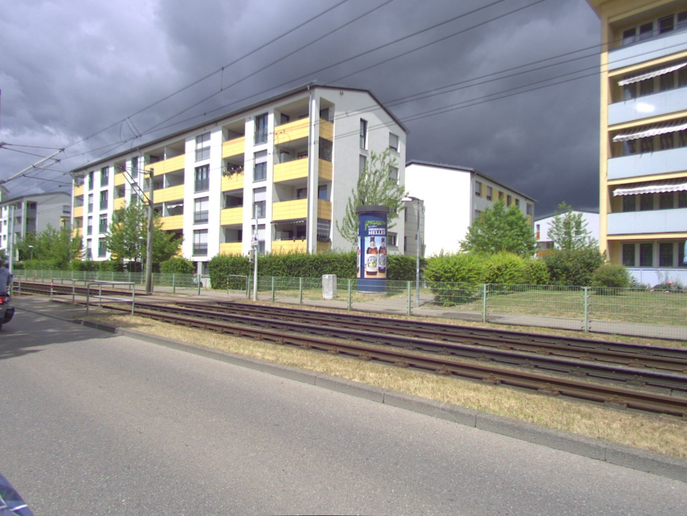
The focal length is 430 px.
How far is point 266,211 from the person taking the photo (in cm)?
3148

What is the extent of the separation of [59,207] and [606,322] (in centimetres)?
8862

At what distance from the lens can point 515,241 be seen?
3126 centimetres

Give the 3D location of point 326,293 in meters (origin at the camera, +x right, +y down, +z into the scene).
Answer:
(-0.82, 1.60, 19.60)

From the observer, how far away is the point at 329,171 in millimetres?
30131

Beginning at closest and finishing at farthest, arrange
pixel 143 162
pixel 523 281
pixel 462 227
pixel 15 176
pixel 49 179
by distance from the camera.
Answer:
pixel 523 281
pixel 15 176
pixel 49 179
pixel 462 227
pixel 143 162

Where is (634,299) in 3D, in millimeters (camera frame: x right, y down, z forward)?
(10018, 1376, 15272)

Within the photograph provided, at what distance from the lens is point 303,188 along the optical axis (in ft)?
106

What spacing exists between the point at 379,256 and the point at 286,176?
1348 cm

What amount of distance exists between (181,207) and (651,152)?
124ft

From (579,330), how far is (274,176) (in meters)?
24.1

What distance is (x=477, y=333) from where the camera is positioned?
1111 cm

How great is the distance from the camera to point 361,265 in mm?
19561

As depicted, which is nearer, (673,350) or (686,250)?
(673,350)

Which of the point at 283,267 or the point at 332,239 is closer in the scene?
the point at 283,267

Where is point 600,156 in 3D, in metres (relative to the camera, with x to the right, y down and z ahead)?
(12.61, -4.84, 21.71)

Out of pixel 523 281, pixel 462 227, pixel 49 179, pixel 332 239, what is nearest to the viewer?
pixel 523 281

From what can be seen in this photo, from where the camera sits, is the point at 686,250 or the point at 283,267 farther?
the point at 283,267

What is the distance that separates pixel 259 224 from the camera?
32138 mm

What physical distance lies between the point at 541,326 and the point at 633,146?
51.9 ft

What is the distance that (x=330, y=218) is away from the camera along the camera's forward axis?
3009 cm

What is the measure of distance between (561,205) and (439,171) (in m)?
12.9

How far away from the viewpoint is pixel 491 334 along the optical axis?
10.8m
